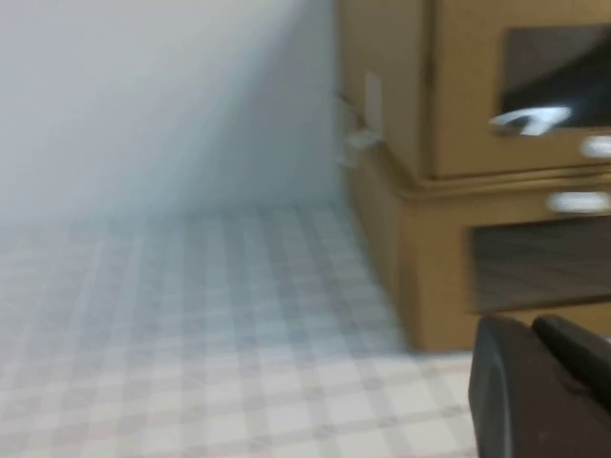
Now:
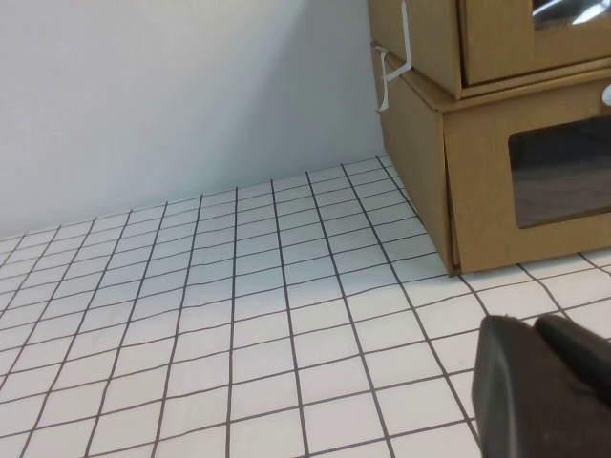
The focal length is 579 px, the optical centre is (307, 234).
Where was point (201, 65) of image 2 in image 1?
[173, 97]
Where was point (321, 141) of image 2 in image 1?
[283, 184]
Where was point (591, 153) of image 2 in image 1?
[536, 250]
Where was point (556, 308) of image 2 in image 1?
hidden
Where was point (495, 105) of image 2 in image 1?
[454, 199]
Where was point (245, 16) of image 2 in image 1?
[223, 56]
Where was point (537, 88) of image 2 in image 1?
[493, 189]
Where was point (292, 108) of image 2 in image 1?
[258, 149]
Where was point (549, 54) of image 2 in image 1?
[508, 160]
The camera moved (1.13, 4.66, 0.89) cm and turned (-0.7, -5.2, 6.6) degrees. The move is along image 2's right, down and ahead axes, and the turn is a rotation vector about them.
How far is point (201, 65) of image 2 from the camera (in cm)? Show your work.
In image 1: (173, 97)
Lens distortion: small
Without the rotation = (173, 97) rotated by (0.7, 5.2, -6.6) degrees = (212, 105)
Shift in y = 105 - 65 = 40 px
Pixels from centre = 105 - 234 = -129 px
Depth = (focal length * move down - pixels from centre * move ahead) / shift = (579 * 4.66 - (-129) * 0.89) / 40 = (2698.14 - (-114.81)) / 40 = 2812.95 / 40 = 70.3 cm
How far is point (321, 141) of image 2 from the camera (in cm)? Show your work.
In image 1: (283, 184)
Lens distortion: small
Without the rotation = (283, 184) rotated by (0.7, 5.2, -6.6) degrees = (329, 177)
Shift in y = 177 - 141 = 36 px
Pixels from centre = 177 - 234 = -57 px
Depth = (focal length * move down - pixels from centre * move ahead) / shift = (579 * 4.66 - (-57) * 0.89) / 36 = (2698.14 - (-50.73)) / 36 = 2748.87 / 36 = 76.4 cm
